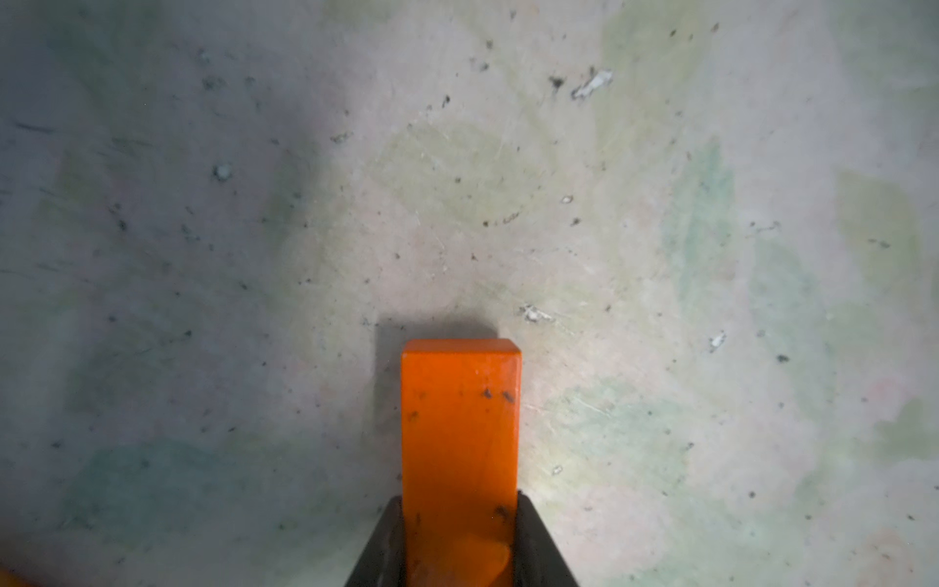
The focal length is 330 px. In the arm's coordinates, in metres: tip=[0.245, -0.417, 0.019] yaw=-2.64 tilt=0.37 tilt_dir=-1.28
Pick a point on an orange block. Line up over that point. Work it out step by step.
Orange block: at (461, 377)
Where the gripper would land: (458, 500)
Offset right in the image ≈ -0.001 m
Offset up in the image ≈ 0.038 m
Image right, in the arm's axes = (cos(yaw), sin(yaw)) = (cos(-2.64), sin(-2.64)) = (-0.877, -0.481)
Image up, in the arm's axes = (-sin(yaw), cos(yaw)) = (0.481, -0.877)
Move = offset right × image right + offset up × image up = -0.001 × (-0.877, -0.481) + 0.038 × (0.481, -0.877) = (0.019, -0.033) m
Target = tip + move = (0.245, -0.417) + (0.019, -0.033) = (0.264, -0.450) m
Length of the move = √(0.019² + (-0.033)²) = 0.038 m
Lined up to begin with (within 0.02 m)? 0.038 ≥ 0.02, so no
